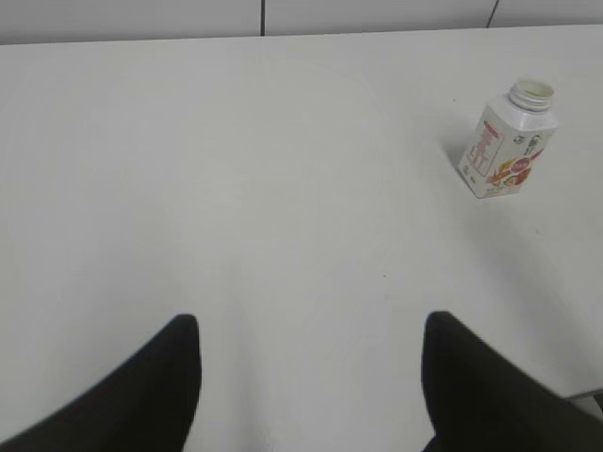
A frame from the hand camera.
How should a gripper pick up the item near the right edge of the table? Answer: Gently, by its sides
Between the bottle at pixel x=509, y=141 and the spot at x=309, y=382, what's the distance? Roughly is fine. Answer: 27cm
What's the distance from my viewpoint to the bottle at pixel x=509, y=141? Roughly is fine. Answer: 41cm
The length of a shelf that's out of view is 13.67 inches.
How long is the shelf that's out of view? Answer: 13.67 inches
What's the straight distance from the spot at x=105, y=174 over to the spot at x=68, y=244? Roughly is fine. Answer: 9cm
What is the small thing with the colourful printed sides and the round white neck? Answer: It looks like a small drink bottle or carton with fruit-like pictures on it.
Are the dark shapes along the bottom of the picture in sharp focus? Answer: No, they look blurry and out of focus.
